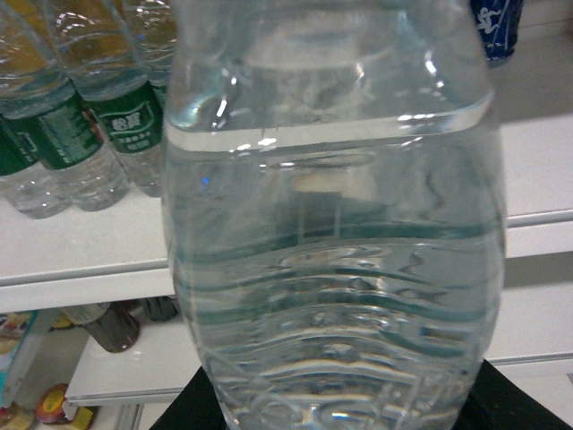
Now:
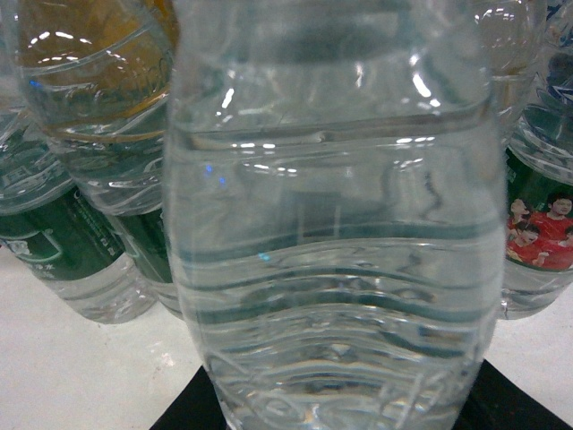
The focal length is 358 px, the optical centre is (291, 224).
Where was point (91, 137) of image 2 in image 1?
out of view
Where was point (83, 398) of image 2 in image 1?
[17, 251]
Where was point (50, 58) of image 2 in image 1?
out of view
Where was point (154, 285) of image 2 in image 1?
[50, 174]
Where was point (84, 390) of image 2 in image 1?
[18, 248]
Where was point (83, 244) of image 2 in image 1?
[7, 150]
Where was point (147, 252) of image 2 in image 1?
[36, 145]
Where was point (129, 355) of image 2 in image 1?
[47, 230]
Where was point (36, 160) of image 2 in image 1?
out of view
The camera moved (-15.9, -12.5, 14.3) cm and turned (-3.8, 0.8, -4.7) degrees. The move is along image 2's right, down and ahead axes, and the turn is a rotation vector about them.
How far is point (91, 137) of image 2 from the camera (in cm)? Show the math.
In image 1: out of view, so can't triangulate
Depth by eye ≈ 13.1 cm
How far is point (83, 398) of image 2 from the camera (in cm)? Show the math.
In image 1: (17, 251)
Lens distortion: small
With the camera's turn undone = (17, 251) rotated by (3.8, -0.8, 4.7) degrees = (9, 204)
Shift in y = 204 − 398 = -194 px
Pixels from centre = 204 − 224 = -20 px
Depth = (focal length × move down − pixels from centre × move ahead) ÷ shift = (358 × (-12.5) − (-20) × 14.3) ÷ (-194) = (-4475 − (-286)) ÷ (-194) = -4189 ÷ (-194) = 21.6 cm
